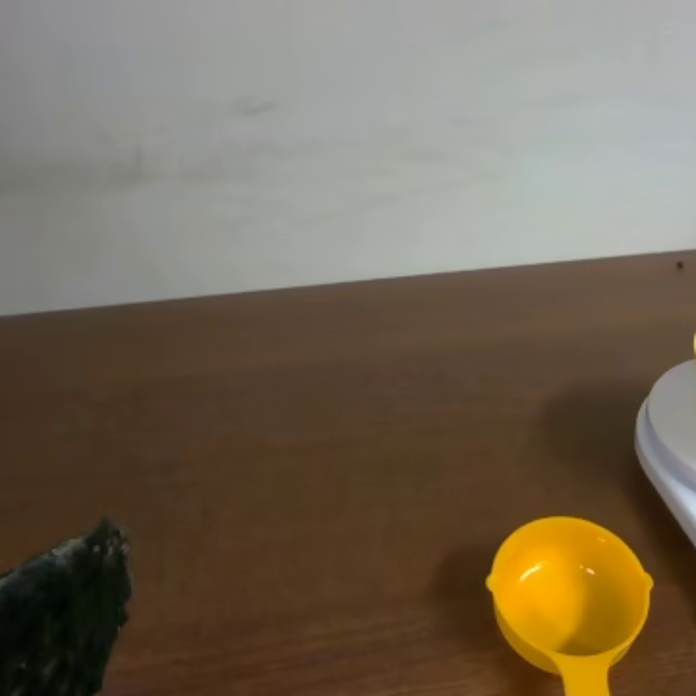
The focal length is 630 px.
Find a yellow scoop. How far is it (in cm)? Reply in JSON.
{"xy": [567, 580], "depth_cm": 28.0}
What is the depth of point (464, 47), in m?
0.540
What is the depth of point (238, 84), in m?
0.529
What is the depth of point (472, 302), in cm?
57.4
